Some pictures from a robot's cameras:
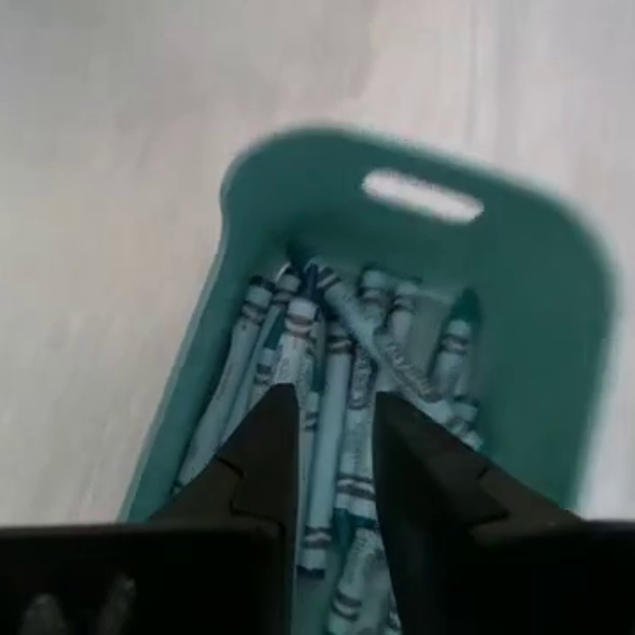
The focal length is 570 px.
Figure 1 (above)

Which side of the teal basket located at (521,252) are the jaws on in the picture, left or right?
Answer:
Left.
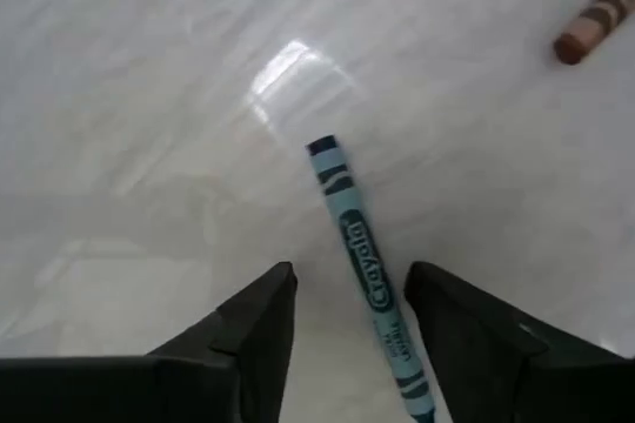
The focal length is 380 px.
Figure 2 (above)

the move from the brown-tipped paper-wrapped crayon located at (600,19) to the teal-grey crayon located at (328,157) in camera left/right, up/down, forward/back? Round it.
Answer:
Left: 6 cm, then down: 3 cm, then forward: 1 cm.
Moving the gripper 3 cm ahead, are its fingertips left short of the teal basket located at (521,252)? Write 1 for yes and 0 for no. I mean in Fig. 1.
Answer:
1
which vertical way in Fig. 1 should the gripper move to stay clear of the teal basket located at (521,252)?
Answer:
Down.
